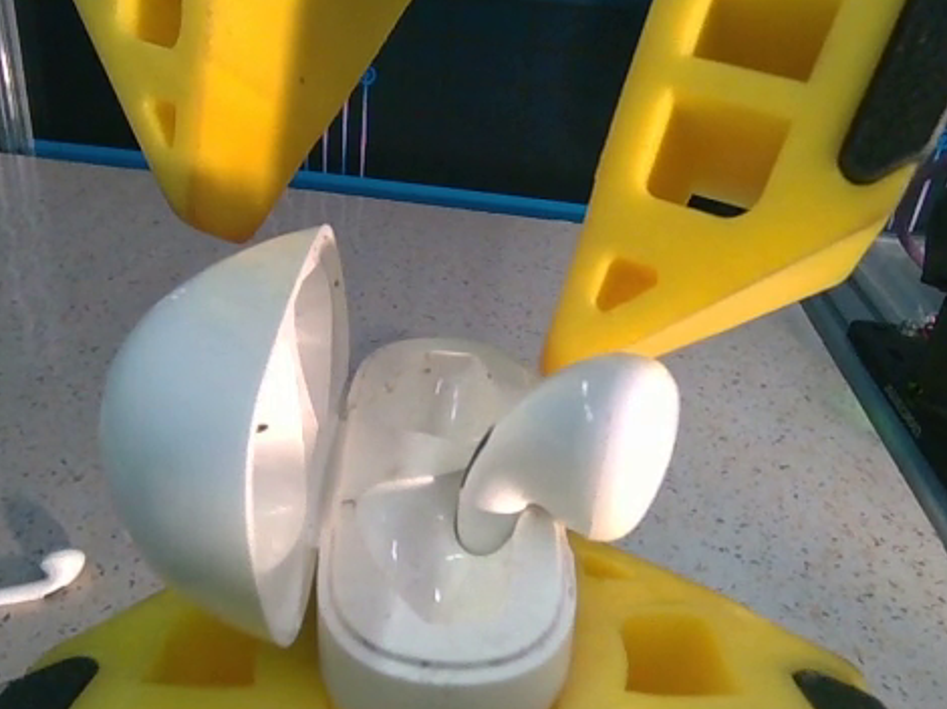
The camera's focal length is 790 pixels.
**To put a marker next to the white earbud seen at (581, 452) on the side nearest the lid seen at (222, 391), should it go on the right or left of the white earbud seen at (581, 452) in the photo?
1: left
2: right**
1

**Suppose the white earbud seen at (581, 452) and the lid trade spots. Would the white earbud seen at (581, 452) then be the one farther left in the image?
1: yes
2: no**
1

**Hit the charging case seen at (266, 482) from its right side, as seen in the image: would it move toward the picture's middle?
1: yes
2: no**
2

